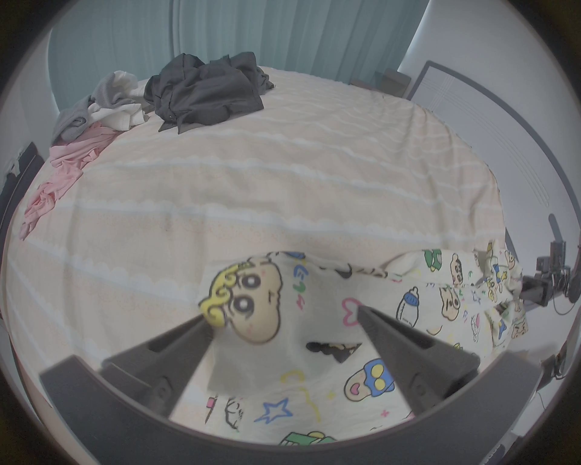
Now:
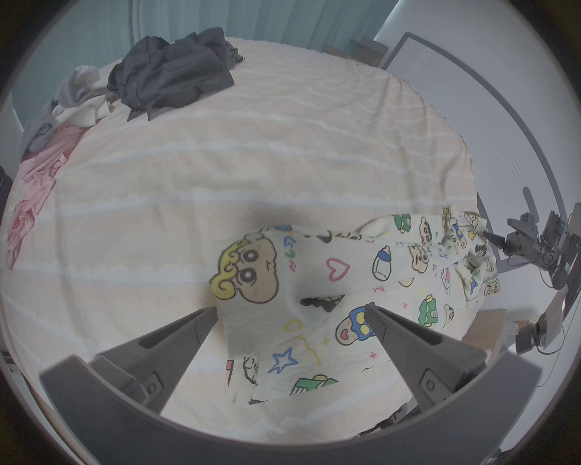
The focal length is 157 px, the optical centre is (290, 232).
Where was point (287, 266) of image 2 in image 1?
[293, 301]
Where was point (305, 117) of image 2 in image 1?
[332, 143]
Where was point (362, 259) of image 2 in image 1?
[385, 302]
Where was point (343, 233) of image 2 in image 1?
[366, 269]
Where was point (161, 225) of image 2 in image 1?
[169, 236]
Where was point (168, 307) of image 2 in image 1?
[158, 322]
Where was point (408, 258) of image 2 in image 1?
[439, 302]
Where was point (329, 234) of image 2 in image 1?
[349, 269]
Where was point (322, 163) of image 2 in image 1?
[347, 190]
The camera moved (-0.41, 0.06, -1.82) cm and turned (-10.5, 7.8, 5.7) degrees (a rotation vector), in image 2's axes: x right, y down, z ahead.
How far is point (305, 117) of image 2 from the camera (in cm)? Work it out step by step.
In image 1: (332, 143)
Lens distortion: too large to triangulate
Estimated depth ≈ 23.7 cm
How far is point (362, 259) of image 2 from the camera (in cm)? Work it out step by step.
In image 1: (385, 302)
Lens distortion: too large to triangulate
Estimated depth ≈ 13.8 cm
